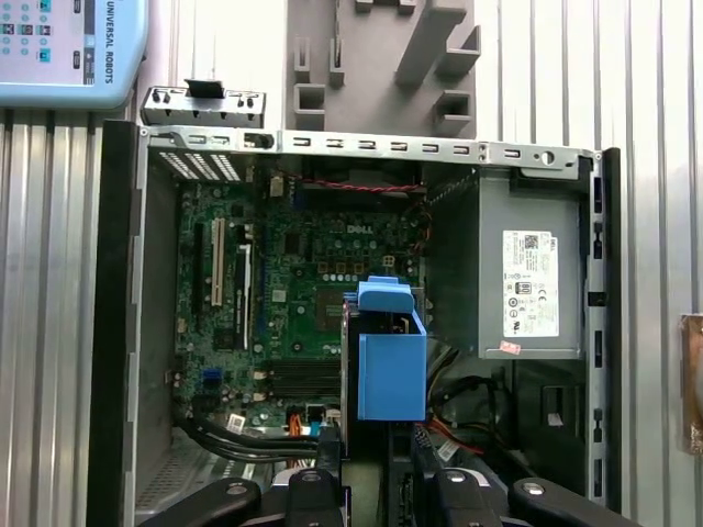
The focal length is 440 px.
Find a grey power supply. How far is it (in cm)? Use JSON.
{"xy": [527, 273], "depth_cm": 31.8}
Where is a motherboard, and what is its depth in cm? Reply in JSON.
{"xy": [276, 273], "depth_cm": 43.8}
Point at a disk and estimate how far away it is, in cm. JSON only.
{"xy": [391, 372], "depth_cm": 12.5}
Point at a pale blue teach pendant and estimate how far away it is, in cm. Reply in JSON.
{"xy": [67, 51], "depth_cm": 41.7}
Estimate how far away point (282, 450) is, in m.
0.365
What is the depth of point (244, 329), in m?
0.363
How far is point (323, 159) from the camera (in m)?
0.297
